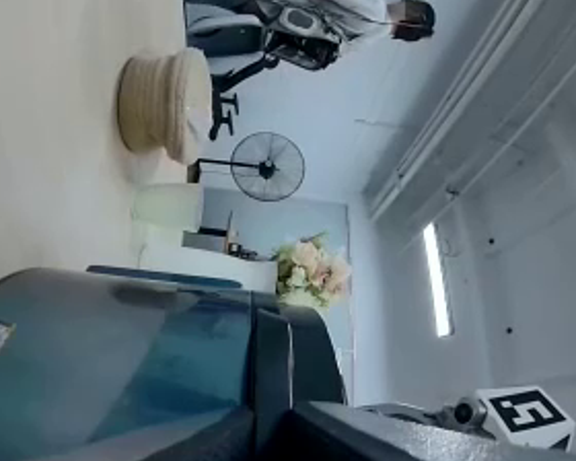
Between point (480, 50) and point (173, 140), the lens is nearest to point (173, 140).
From the lens, point (103, 140) is about 0.32 metres away.
Seen from the camera, of point (383, 311) and point (476, 15) the further one is point (383, 311).
The photo places point (445, 396) at a depth of 3.47 metres.
The distance from the camera to point (309, 194) comes out to 4.85 metres.
